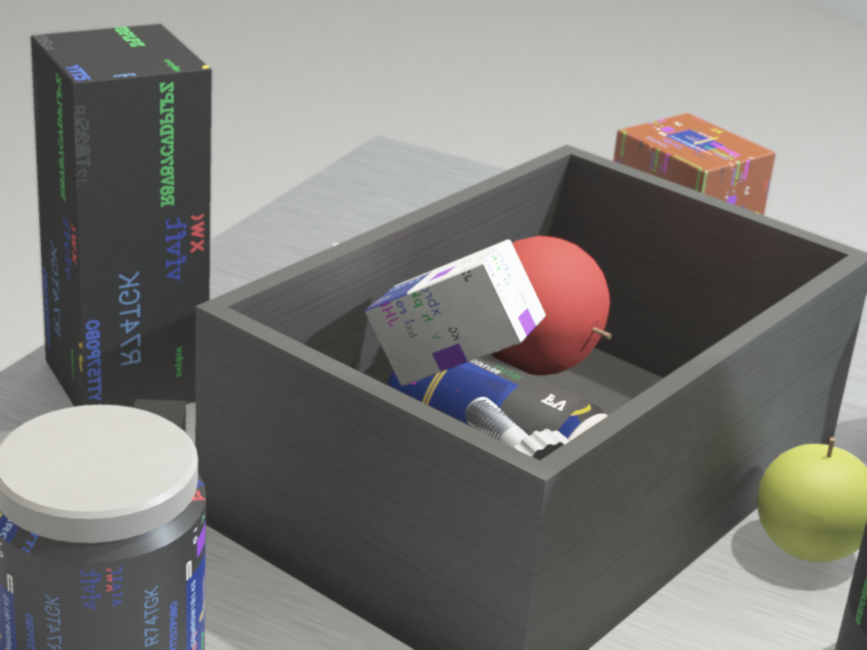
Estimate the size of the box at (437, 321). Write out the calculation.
Physical span ≈ 7.9 cm
Endpoints: (381, 345), (530, 284)
Span in the image = √((530 − 381)² + (345 − 284)²) = 161 px
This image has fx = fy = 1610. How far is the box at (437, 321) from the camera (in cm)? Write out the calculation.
Depth = focal length × physical span ÷ span in the image = 1610 × 7.9 ÷ 161 = 79.0 cm
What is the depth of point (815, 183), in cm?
314.2
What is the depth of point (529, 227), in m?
0.935
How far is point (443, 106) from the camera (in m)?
3.357
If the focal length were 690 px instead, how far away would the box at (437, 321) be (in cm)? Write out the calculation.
Depth = focal length × physical span ÷ span in the image = 690 × 7.9 ÷ 161 = 33.9 cm
